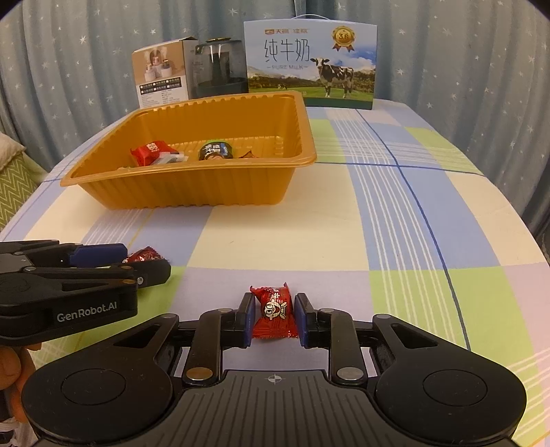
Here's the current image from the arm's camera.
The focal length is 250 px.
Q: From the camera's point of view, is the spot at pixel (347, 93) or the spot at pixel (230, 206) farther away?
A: The spot at pixel (347, 93) is farther.
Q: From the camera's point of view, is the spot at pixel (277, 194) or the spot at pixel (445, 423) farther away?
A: The spot at pixel (277, 194) is farther.
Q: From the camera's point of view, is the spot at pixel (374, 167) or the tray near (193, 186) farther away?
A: The spot at pixel (374, 167) is farther.
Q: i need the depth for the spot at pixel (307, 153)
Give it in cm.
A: That's 20.2 cm.
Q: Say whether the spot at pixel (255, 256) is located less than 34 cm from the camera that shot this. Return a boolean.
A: True
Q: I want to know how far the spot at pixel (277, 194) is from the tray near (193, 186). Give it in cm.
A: I get 8.1 cm.
